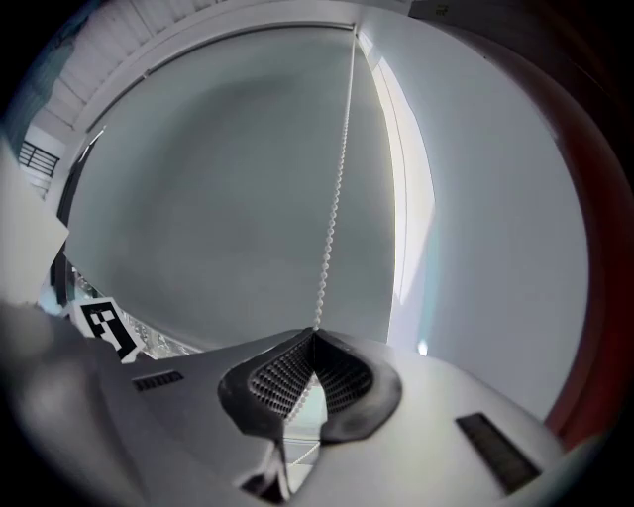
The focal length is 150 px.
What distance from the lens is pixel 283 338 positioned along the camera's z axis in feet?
0.29

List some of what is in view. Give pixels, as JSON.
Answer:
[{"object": "bead chain", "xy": [335, 199]}]

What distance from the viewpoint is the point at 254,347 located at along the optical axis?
0.07 m

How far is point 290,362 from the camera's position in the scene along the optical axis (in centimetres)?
7.7

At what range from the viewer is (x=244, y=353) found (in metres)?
0.07

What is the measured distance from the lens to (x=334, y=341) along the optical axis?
8.6 cm

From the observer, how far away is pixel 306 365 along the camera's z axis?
91mm

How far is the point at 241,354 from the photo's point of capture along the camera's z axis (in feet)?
0.21
